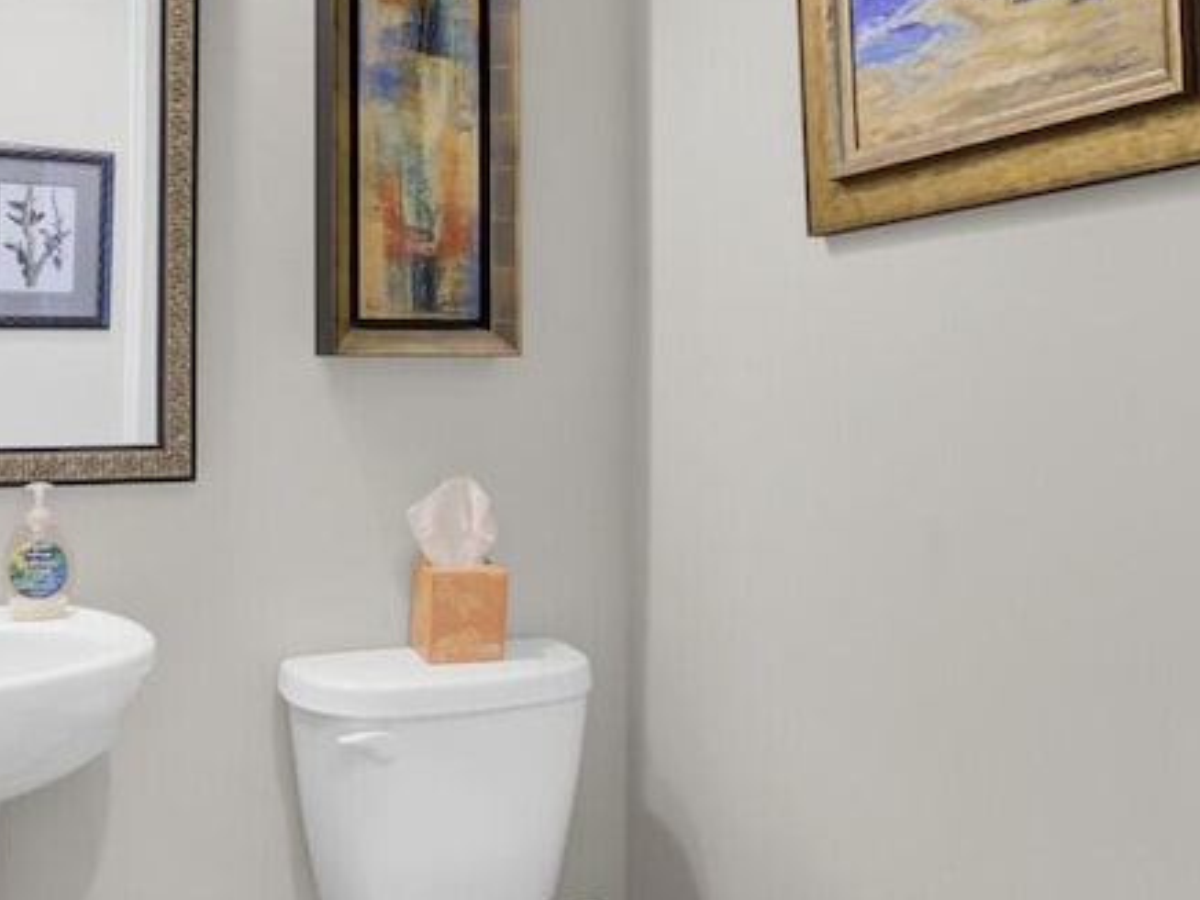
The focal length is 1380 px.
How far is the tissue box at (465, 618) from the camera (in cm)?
187.9
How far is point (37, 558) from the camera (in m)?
1.658
